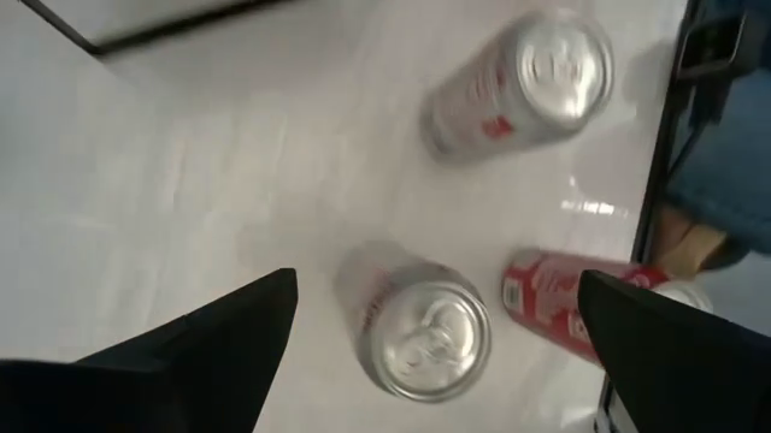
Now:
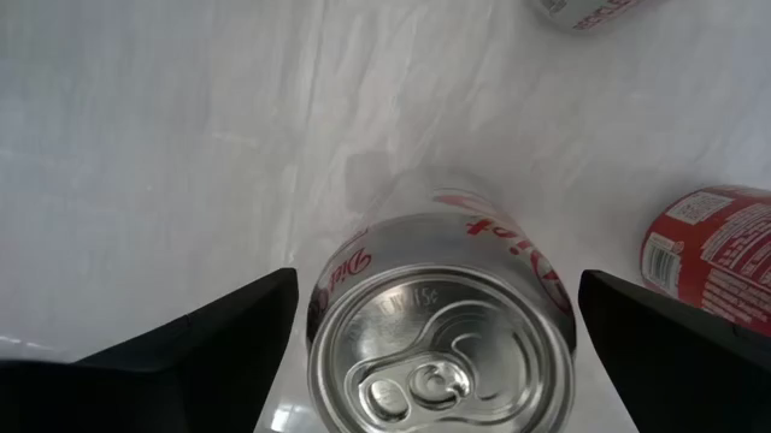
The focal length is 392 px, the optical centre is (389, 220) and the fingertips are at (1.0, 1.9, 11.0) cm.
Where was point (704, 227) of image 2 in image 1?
[530, 271]
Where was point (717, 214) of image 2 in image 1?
[535, 263]
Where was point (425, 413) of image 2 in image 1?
[431, 359]
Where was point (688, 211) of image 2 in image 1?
[522, 262]
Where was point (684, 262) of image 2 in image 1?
[524, 290]
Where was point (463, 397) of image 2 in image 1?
[449, 347]
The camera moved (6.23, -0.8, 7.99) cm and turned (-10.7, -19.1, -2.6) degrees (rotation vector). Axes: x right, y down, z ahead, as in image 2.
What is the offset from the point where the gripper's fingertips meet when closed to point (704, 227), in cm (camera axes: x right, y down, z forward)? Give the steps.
Same point in image 1: (530, 271)
Lens distortion: small
With the camera's turn undone = (530, 271) rotated by (10.7, 19.1, 2.6) degrees = (701, 211)
Shift in y = 211 − 227 = -16 px
Pixels from centre = 211 − 220 = -9 px
Depth = (focal length × move down − pixels from centre × move ahead) / shift = (392 × (-0.8) − (-9) × 7.99) / (-16) = (-313.6 − (-71.91)) / (-16) = -241.69 / (-16) = 15.1 cm
Right of the camera ≈ 12.3 cm
Down from the camera ≈ 0.3 cm
Offset = (right, down, depth) − fingertips = (12.3, 0.3, 15.1) − (1.0, 1.9, 11.0) = (11.3, -1.6, 4.1) cm
Between the fingers? no
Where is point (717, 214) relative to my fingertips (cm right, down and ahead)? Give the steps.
Same point in image 1: (535, 263)
Lens distortion: small
With the camera's turn undone = (535, 263) rotated by (10.7, 19.1, 2.6) degrees = (710, 202)
Shift in y = 202 − 214 = -12 px
Pixels from centre = 202 − 220 = -18 px
Depth = (focal length × move down − pixels from centre × move ahead) / shift = (392 × (-0.8) − (-18) × 7.99) / (-12) = (-313.6 − (-143.82)) / (-12) = -169.78 / (-12) = 14.1 cm
Right of the camera ≈ 12.0 cm
Down from the camera ≈ -0.2 cm
Offset = (right, down, depth) − fingertips = (12.0, -0.2, 14.1) − (1.0, 1.9, 11.0) = (11.0, -2.1, 3.1) cm
Between the fingers? no
